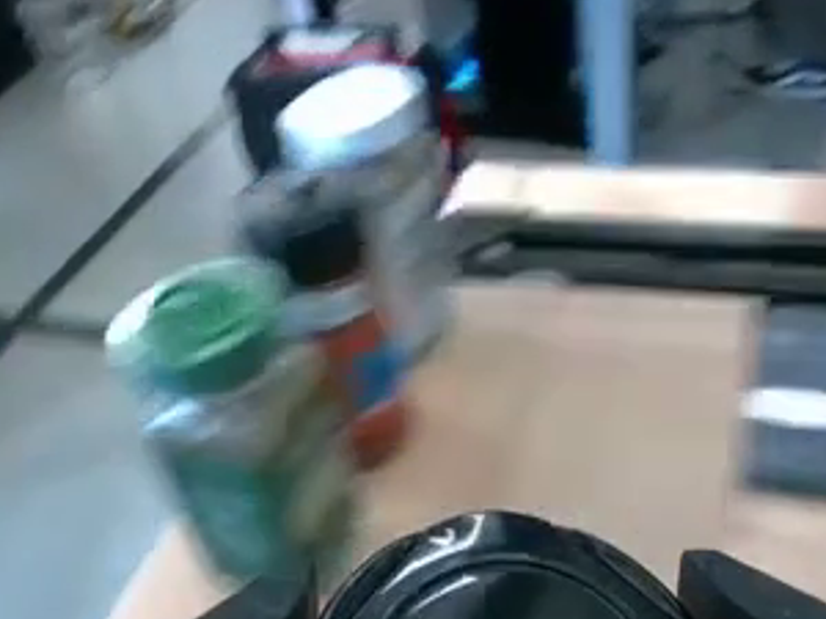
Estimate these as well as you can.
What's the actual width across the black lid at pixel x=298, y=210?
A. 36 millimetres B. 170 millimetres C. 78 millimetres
A
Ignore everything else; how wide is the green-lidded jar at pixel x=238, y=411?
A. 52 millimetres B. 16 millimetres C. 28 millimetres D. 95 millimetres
A
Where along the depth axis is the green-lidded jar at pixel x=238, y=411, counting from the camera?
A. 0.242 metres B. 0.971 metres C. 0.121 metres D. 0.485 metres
A
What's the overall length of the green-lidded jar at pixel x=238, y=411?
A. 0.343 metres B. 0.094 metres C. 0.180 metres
B
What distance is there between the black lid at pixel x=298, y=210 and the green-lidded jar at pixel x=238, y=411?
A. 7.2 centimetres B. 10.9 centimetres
A
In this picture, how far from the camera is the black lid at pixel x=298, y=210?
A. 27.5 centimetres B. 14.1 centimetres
A
